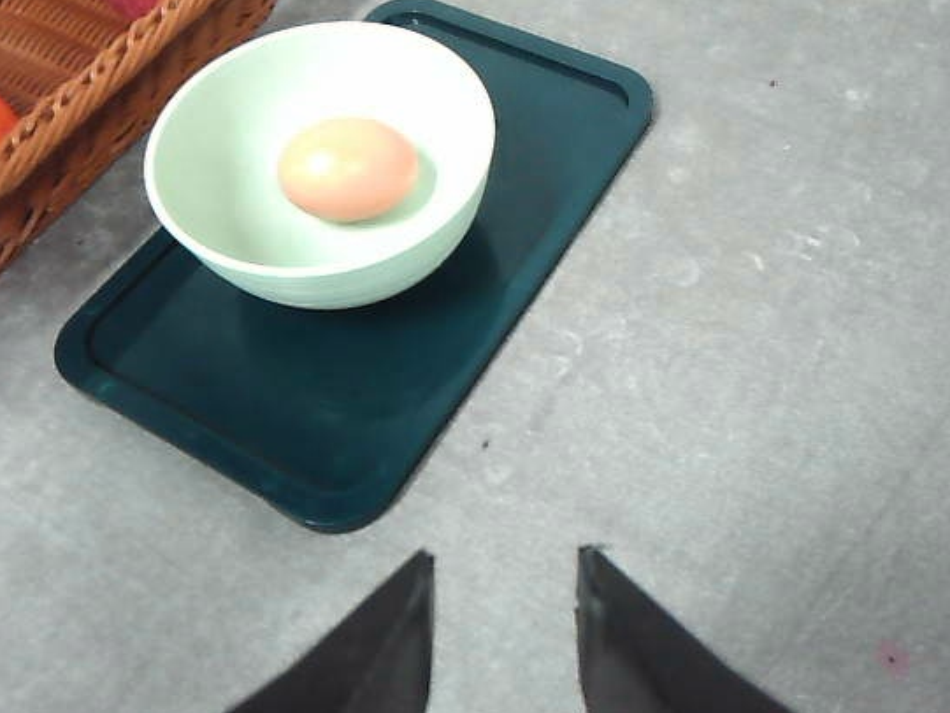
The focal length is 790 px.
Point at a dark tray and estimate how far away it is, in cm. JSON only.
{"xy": [318, 408], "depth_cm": 31.6}
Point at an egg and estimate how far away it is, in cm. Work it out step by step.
Pixel: (345, 167)
Edge pixels: (278, 170), (417, 170)
Size in pixels = 417 - 278 = 139 px
Real size ~ 5.9 cm
Depth = focal length * real size / size in pixels = 790 * 5.9 / 139 = 33.5 cm
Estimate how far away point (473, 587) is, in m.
0.284
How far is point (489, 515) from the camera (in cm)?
29.6
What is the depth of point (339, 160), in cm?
33.3
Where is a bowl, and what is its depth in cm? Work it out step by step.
Pixel: (225, 127)
Edge pixels: (153, 128), (482, 194)
Size in pixels = sqrt((482 - 153)**2 + (194 - 128)**2) = 336 px
Real size ~ 13.2 cm
Depth = focal length * real size / size in pixels = 790 * 13.2 / 336 = 31.0 cm
